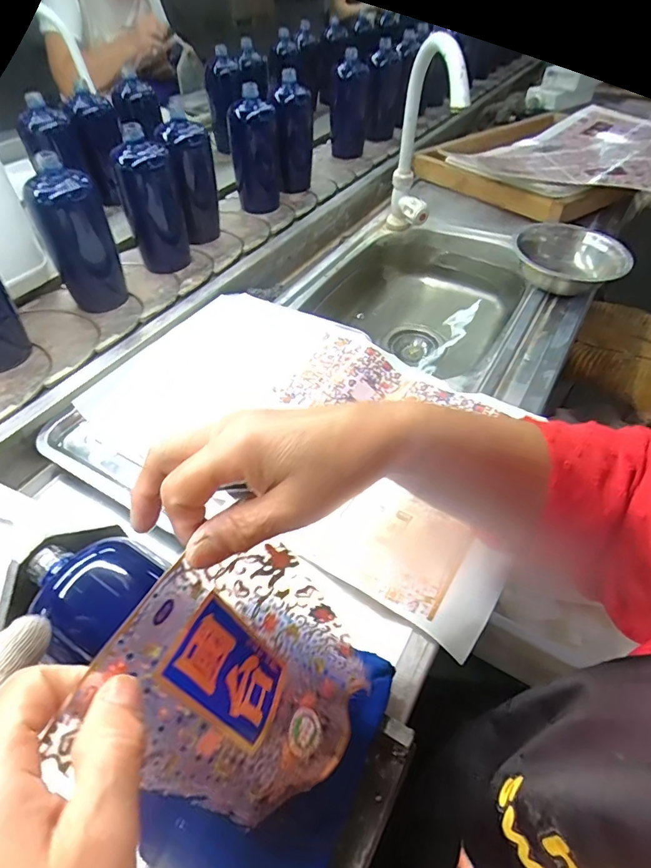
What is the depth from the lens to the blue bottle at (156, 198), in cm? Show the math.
Opposite edges: (130, 122), (169, 274)
True size across the line of sight ≈ 23.2 cm
Size in the image = √((169 − 130)² + (274 − 122)²) = 157 px
Focal length ≈ 470 px
Depth = focal length × true size / size in the image = 470 × 23.2 / 157 = 69.5 cm
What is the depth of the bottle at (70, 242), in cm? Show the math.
Opposite edges: (39, 151), (113, 310)
True size across the line of sight ≈ 23.2 cm
Size in the image = √((113 − 39)² + (310 − 151)²) = 175 px
Depth = focal length × true size / size in the image = 470 × 23.2 / 175 = 62.3 cm
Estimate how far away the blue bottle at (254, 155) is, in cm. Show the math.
Opposite edges: (249, 81), (257, 214)
True size across the line of sight ≈ 24.3 cm
Size in the image = √((257 − 249)² + (214 − 81)²) = 133 px
Depth = focal length × true size / size in the image = 470 × 24.3 / 133 = 85.9 cm
